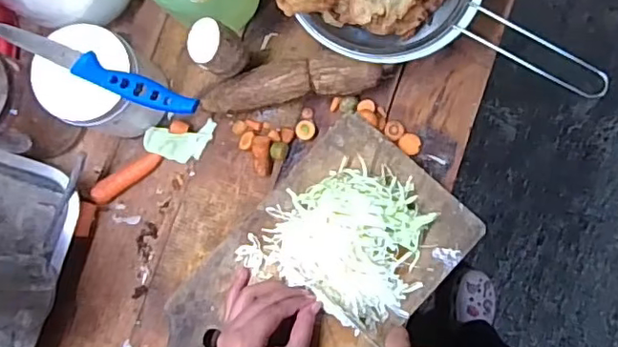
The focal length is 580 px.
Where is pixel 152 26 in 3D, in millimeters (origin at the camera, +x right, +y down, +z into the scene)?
(-167, -158, 629)

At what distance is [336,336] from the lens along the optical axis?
1.818 ft

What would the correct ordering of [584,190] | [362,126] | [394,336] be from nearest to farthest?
[394,336] → [362,126] → [584,190]

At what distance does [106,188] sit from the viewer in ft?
1.979

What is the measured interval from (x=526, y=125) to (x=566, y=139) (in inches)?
3.71

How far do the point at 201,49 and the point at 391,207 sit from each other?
0.225m

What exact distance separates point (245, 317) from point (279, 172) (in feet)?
0.496

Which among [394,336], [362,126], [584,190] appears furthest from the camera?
[584,190]

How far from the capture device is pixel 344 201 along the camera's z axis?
534mm

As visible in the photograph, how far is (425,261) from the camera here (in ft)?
1.786

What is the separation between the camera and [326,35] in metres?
0.543

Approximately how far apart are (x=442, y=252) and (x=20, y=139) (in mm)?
424

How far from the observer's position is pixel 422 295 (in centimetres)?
54.1

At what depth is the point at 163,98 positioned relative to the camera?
500 mm

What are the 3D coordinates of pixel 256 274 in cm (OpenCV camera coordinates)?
(-5.1, 9.8, 57.1)

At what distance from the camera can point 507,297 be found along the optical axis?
49.65 inches

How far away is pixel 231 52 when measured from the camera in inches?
20.67

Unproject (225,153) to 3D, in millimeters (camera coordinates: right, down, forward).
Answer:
(-86, -21, 607)

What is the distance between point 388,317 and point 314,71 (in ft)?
0.806

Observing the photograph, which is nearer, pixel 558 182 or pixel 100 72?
pixel 100 72

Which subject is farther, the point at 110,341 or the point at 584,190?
the point at 584,190

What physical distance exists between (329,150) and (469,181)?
31.69 inches

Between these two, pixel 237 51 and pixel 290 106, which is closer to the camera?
pixel 237 51
